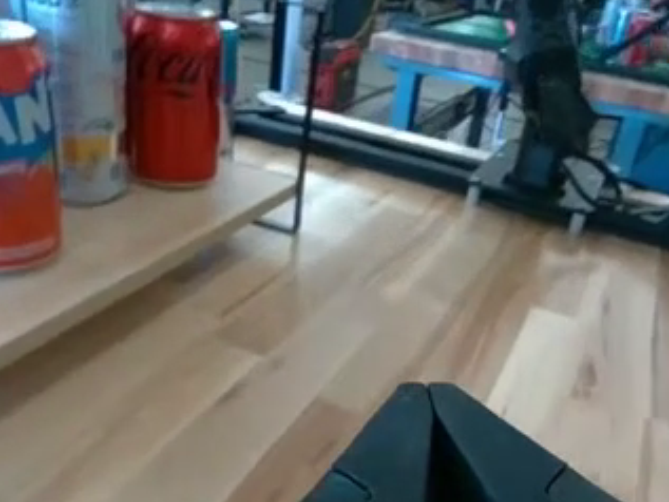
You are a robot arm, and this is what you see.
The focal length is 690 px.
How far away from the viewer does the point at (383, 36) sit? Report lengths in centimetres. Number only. 182.0
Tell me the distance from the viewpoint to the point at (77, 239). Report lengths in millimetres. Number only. 421
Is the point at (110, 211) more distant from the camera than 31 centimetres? Yes.
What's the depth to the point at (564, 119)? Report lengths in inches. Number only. 25.5
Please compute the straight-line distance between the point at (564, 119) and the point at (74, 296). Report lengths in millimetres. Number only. 478
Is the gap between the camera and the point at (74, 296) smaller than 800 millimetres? Yes.
